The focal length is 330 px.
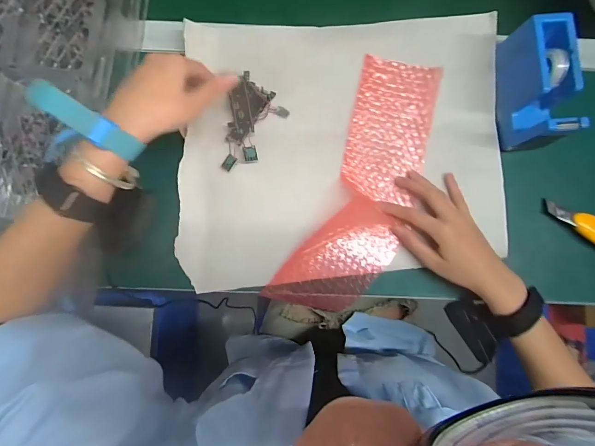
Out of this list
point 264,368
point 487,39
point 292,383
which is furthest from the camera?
point 487,39

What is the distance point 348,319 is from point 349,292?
170 millimetres

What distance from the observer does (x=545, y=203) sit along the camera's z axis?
0.412 m

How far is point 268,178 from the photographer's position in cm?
41.2

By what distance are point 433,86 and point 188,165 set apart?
31.5cm

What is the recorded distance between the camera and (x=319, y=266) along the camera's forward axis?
0.398 meters

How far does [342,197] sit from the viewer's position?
1.316ft

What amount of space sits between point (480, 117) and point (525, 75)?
0.248 feet

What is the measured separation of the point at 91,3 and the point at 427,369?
57.2 centimetres

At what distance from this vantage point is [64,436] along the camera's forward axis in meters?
0.221

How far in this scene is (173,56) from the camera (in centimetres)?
31.1

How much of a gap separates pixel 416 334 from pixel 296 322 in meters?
0.208

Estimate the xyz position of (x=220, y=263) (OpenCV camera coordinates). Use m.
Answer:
(-0.093, 0.049, 0.403)

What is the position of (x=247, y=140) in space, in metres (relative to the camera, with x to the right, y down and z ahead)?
(-0.061, -0.099, 0.401)

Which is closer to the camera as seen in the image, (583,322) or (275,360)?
(275,360)

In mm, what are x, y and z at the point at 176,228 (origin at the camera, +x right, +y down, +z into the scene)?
(-144, 6, 395)

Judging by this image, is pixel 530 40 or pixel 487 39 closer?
pixel 530 40

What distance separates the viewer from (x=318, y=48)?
45.7 centimetres

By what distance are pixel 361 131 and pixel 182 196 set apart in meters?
0.234

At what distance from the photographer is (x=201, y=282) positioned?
0.398m

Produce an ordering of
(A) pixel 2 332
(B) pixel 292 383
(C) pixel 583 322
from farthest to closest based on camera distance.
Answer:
(C) pixel 583 322 > (B) pixel 292 383 > (A) pixel 2 332

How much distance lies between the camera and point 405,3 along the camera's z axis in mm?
590

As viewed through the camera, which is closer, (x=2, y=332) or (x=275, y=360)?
(x=2, y=332)
